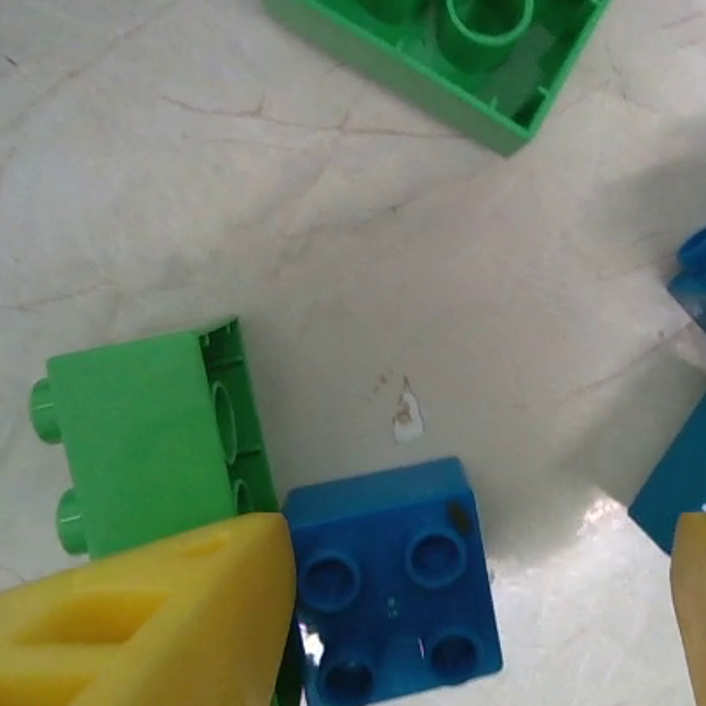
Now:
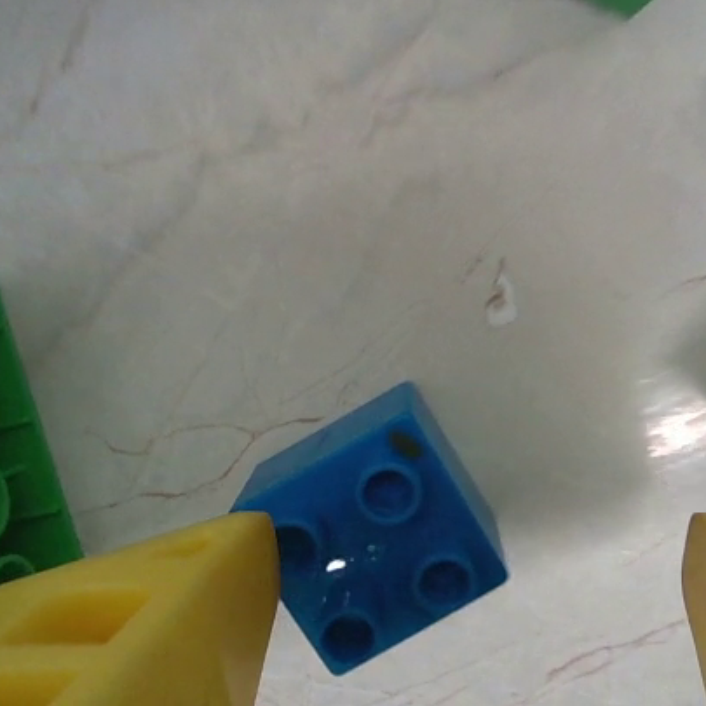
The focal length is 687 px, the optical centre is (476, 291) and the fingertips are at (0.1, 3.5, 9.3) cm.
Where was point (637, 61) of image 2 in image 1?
[520, 192]
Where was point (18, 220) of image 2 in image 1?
out of view
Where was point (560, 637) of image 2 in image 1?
out of view
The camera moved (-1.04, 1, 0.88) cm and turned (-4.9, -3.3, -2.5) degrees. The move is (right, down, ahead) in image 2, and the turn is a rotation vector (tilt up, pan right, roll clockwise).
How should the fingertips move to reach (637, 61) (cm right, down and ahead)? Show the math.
Same point in image 1: (520, 192)
Lens distortion: small
Without the rotation = (520, 192) rotated by (4.9, 3.3, 2.5) degrees = (567, 133)
Disparity in y = 133 - 61 = 72 px
Pixels from centre = 133 - 291 = -158 px
Depth = (focal length · move down - pixels from centre · move ahead) / disparity = (687 · 1 - (-158) · 0.88) / 72 = (687 - (-139.04)) / 72 = 826.04 / 72 = 11.5 cm
Right of the camera = (x - centre x) · depth / focal length = (637 - 476) · 11.5 / 687 = 2.7 cm
Down from the camera = (y - centre y) · depth / focal length = (61 - 291) · 11.5 / 687 = -3.9 cm
Offset = (right, down, depth) - fingertips = (2.7, -3.9, 11.5) - (0.1, 3.5, 9.3) = (2.6, -7.4, 2.2) cm
Between the fingers? no
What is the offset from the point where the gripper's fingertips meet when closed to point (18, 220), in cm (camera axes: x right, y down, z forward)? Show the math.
Same point in image 1: out of view, so can't triangulate
Depth by eye ≈ 11.0 cm
Right of the camera = (x - centre x) · depth / focal length = (18 - 476) · 11.0 / 687 = -7.3 cm
Down from the camera = (y - centre y) · depth / focal length = (220 - 291) · 11.0 / 687 = -1.1 cm
Offset = (right, down, depth) - fingertips = (-7.3, -1.1, 11.0) - (0.1, 3.5, 9.3) = (-7.4, -4.6, 1.7) cm
Between the fingers? no
